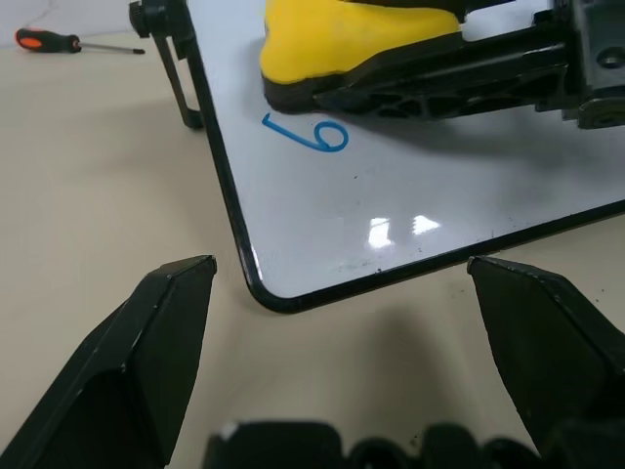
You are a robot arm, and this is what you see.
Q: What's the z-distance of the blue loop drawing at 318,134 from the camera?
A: 5.5 in
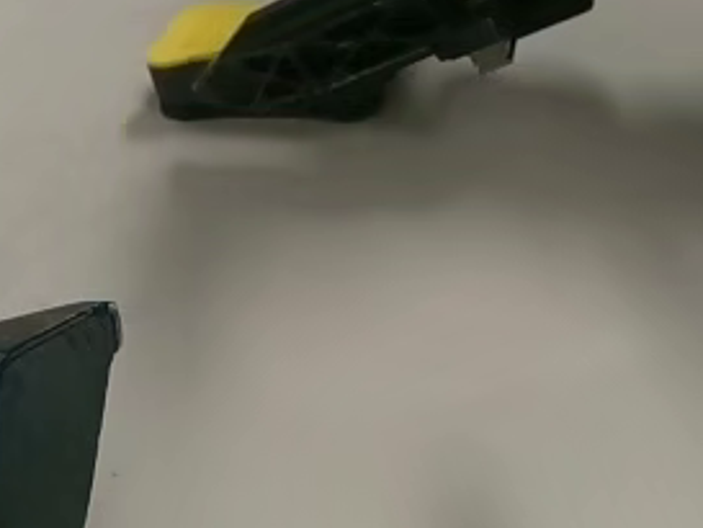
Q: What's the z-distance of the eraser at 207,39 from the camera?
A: 11.8 in
